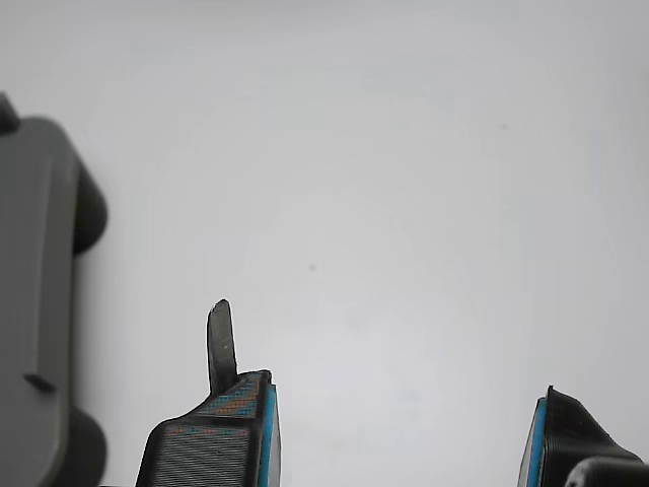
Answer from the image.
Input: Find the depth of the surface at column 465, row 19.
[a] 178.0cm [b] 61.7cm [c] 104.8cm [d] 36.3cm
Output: [d]
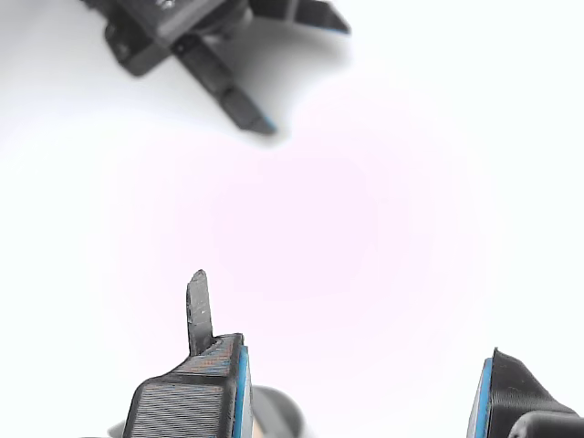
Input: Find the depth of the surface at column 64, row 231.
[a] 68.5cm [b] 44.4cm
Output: [b]
